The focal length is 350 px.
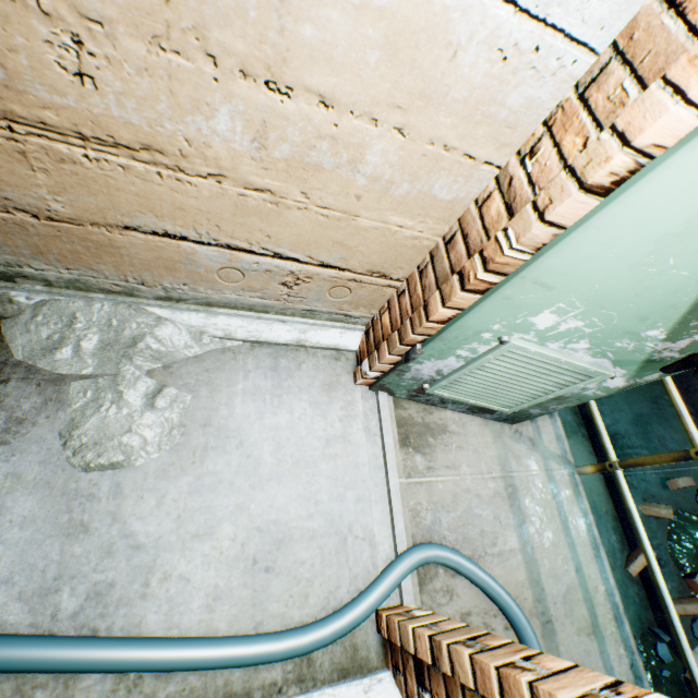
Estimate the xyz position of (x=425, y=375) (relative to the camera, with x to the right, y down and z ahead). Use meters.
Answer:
(0.40, 0.14, 1.83)

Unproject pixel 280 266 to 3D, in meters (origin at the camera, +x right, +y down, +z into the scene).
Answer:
(-0.29, -0.35, 1.50)

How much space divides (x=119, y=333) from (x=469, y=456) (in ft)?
6.64

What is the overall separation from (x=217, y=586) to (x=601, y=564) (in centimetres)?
228

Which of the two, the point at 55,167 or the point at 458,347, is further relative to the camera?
the point at 458,347

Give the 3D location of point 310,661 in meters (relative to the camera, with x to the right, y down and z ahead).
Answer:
(-0.16, 1.28, 1.43)

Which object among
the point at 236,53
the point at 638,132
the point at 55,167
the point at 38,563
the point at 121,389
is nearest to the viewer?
the point at 638,132

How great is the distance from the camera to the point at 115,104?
88cm

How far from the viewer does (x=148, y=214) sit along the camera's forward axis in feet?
3.92

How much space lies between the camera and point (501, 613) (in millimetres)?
1818

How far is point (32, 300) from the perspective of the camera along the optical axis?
1.51 m

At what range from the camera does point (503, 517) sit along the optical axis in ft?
6.77

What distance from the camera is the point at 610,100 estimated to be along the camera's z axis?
0.83 m

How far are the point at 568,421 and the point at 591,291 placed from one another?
3549 mm

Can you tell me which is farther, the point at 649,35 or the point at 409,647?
the point at 409,647

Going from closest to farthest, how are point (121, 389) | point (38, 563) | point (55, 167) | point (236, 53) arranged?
point (236, 53), point (55, 167), point (38, 563), point (121, 389)

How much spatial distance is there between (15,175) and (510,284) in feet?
5.09

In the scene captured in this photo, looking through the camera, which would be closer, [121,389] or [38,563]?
[38,563]

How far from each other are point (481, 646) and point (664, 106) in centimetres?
149

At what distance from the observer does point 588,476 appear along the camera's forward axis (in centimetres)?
381

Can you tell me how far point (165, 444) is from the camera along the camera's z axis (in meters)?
1.56

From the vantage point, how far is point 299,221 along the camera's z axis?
128 cm

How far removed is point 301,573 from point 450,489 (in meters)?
0.94
